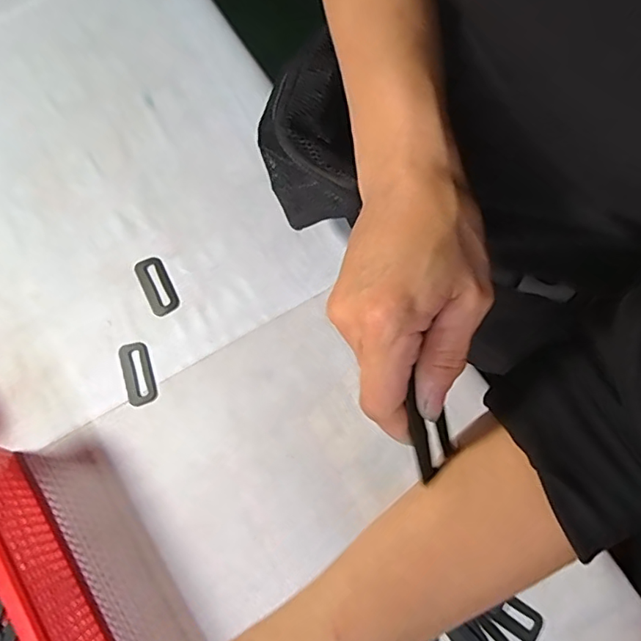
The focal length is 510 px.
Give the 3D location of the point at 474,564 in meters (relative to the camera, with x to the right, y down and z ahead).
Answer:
(0.065, 0.103, 0.214)

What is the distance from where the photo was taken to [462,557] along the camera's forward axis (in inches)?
8.44

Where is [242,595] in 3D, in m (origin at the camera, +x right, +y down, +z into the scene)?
(-0.069, 0.245, 0.453)

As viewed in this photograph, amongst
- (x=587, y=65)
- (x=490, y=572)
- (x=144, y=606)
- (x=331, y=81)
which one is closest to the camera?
(x=587, y=65)

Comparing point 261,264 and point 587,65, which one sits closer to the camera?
point 587,65

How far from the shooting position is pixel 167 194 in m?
0.541

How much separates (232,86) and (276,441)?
1.259 feet

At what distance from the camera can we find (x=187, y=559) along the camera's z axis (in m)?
0.459

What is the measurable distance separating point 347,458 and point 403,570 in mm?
266

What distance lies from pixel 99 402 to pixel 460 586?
1.284 ft

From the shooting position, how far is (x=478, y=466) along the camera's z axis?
22.8 cm

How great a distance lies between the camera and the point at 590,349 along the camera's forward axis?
9.15 inches

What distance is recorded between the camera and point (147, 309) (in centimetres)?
51.1

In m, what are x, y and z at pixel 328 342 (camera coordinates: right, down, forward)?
(0.009, 0.022, 0.505)

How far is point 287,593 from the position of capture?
0.454 metres

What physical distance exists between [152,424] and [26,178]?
291mm

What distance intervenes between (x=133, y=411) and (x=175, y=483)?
0.080 meters

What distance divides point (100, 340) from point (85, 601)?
23.2 centimetres

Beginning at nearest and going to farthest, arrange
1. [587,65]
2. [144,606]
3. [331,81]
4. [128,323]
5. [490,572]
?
[587,65] → [490,572] → [331,81] → [144,606] → [128,323]

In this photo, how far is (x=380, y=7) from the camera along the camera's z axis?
237mm

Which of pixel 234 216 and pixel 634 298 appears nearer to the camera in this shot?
pixel 634 298

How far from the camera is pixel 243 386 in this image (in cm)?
49.4

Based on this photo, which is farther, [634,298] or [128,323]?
[128,323]
